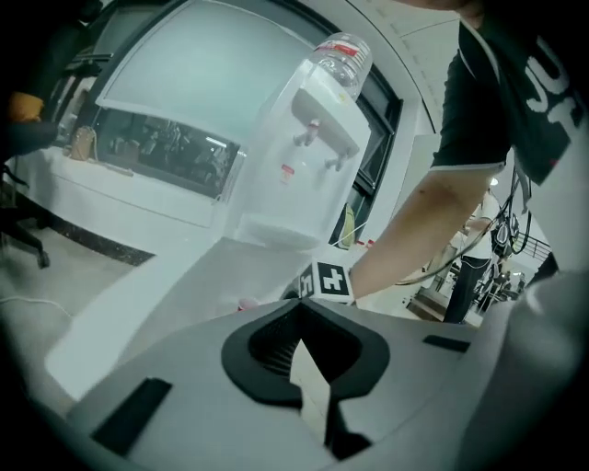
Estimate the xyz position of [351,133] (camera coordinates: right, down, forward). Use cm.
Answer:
(15.3, -28.1, 32.8)

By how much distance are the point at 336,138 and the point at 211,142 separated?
0.86 metres

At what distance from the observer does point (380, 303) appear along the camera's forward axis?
1.03 meters

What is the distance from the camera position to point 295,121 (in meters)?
0.26

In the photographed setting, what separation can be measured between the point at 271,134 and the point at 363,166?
63.65 inches

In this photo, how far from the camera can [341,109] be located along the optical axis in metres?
0.28

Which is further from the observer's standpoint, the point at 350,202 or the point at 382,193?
the point at 350,202

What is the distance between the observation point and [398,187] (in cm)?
119.7

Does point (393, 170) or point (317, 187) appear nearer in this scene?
point (317, 187)

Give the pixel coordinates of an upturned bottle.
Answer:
(343, 56)

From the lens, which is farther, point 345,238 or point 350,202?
point 350,202

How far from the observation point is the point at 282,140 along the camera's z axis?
0.27m

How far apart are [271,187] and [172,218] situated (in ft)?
1.67

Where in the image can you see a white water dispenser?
[305,137]

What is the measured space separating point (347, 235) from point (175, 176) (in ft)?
4.03

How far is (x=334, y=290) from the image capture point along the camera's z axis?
0.593 ft

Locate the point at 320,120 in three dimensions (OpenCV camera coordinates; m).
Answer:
(0.057, -0.268, 0.275)

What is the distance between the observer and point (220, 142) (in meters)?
0.75

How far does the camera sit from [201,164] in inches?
30.22
